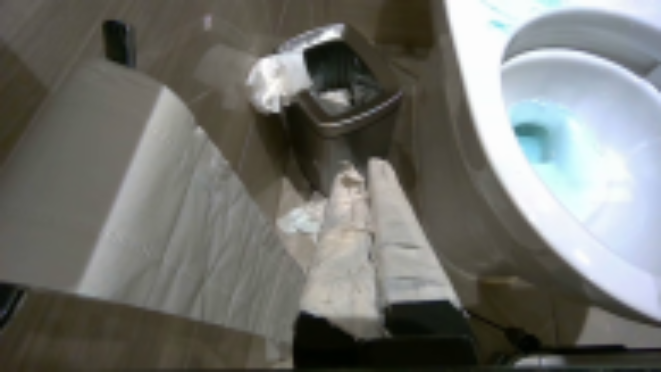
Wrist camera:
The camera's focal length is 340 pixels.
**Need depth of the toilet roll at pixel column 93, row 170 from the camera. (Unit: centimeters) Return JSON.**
{"answer_cm": 14.1}

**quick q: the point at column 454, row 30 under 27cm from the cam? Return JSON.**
{"answer": false}

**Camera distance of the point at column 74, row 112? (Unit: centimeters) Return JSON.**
{"answer_cm": 14.5}

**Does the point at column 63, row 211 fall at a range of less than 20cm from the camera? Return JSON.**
{"answer": true}

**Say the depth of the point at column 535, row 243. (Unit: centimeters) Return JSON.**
{"answer_cm": 33.4}

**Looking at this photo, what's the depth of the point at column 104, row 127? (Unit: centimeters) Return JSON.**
{"answer_cm": 14.7}

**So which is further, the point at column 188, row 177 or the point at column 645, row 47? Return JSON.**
{"answer": "point at column 645, row 47"}

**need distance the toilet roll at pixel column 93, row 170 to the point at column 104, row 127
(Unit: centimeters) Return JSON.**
{"answer_cm": 2.0}

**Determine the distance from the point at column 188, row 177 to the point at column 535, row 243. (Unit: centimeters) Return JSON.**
{"answer_cm": 32.8}

